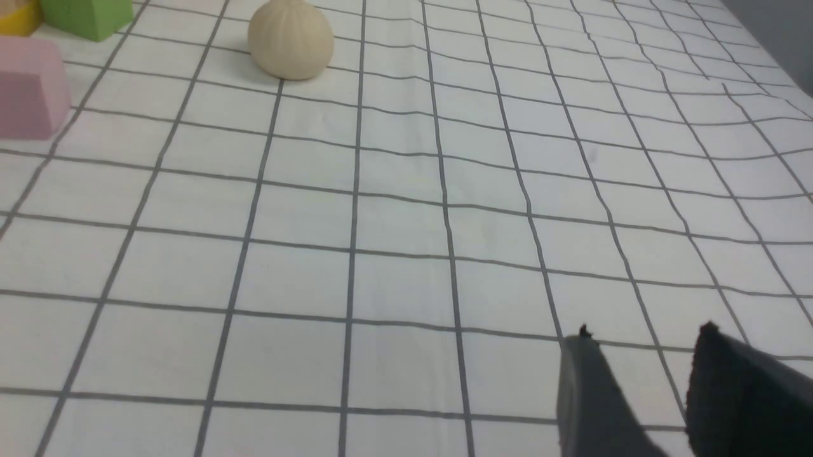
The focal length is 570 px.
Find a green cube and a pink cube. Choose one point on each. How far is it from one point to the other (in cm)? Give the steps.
Green cube: at (91, 19), depth ≈ 33.7 cm
Pink cube: at (35, 97), depth ≈ 26.6 cm
Gap in the image plane ≈ 6.4 cm
Depth gap = 33.7 - 26.6 = 7.1 cm
Distance = √(gap in the image plane² + depth gap²) = √(6.4² + 7.1²) = 9.6 cm
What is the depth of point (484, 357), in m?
0.245
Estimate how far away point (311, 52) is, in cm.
34.6
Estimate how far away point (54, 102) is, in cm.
28.1
